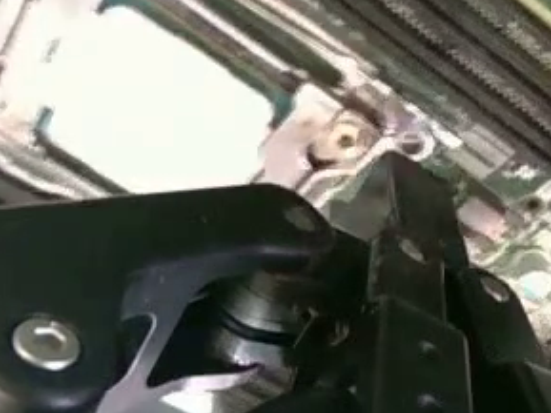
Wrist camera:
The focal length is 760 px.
Prompt: I wonder if the cpu seen at (138, 96) is further away from the camera than the surface at (351, 324). (yes/no)
Response: Yes

Prompt: Now find how far the cpu seen at (138, 96) is from the surface at (37, 10). (in centimeters)
Response: 2.5 centimeters

Prompt: Check which of the surface at (296, 263) and the surface at (155, 25) is farther from the camera.
Response: The surface at (155, 25)

Prompt: Measure how far the surface at (426, 214) and the surface at (288, 196) are from each other. (in centimeters)
Response: 3.1 centimeters

